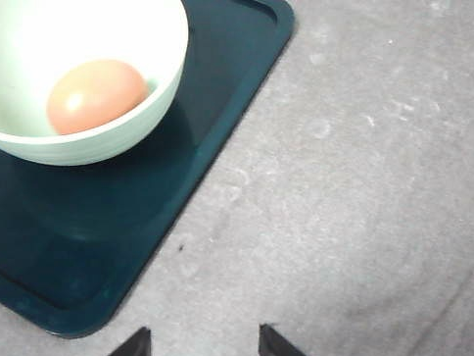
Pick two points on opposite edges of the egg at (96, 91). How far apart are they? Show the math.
Physical span ≈ 5.7 cm
Edges: (48, 116), (138, 71)
Span in the image = √((138 − 48)² + (116 − 71)²) = 101 px
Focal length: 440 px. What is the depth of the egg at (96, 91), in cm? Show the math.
Depth = focal length × physical span / span in the image = 440 × 5.7 / 101 = 24.8 cm
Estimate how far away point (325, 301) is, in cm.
23.6
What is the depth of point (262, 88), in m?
0.29
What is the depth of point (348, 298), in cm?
23.6
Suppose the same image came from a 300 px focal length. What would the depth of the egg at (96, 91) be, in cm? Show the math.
Depth = focal length × physical span / span in the image = 300 × 5.7 / 101 = 16.9 cm
